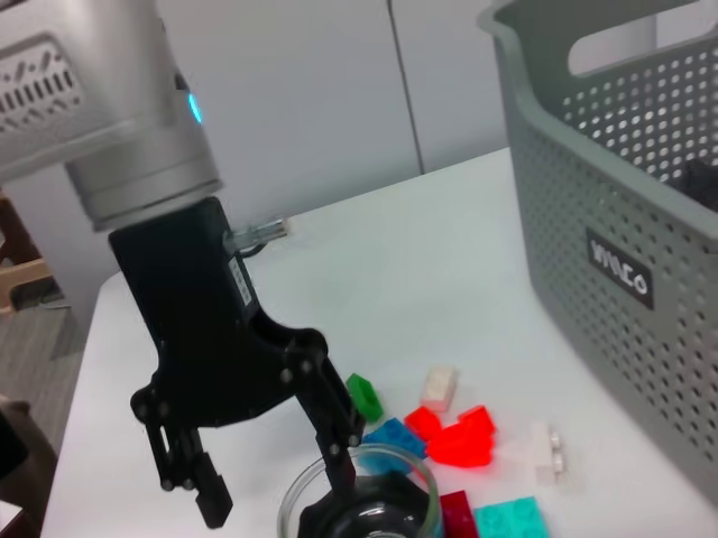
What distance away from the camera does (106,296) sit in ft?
2.143

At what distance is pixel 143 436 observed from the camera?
18.44 inches

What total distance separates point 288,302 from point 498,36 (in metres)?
0.284

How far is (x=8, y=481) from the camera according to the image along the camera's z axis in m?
0.742

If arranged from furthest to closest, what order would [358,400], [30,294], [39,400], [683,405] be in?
[30,294]
[39,400]
[358,400]
[683,405]

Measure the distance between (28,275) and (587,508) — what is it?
2.234 m

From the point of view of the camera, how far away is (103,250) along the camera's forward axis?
0.700 m

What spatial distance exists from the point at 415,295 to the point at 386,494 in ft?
0.676

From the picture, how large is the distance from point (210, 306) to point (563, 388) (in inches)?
8.98

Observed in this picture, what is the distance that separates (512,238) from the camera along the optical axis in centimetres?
56.0

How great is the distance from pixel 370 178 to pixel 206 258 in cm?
45.8

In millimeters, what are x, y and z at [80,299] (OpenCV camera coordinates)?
(-301, 29, 721)

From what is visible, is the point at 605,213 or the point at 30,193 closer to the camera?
the point at 605,213

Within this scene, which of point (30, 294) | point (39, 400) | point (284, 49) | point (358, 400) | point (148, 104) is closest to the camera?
point (148, 104)

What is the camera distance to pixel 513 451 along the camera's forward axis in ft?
1.244

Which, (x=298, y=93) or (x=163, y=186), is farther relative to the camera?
(x=298, y=93)

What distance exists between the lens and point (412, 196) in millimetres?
667

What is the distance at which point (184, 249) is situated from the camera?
0.275m

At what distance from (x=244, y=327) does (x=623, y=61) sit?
0.334 metres

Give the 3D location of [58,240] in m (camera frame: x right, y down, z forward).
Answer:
(-0.307, -0.032, 0.687)

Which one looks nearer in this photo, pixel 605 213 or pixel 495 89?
pixel 605 213

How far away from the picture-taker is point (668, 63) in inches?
18.49

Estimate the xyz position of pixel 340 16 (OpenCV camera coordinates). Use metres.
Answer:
(-0.023, -0.237, 0.632)
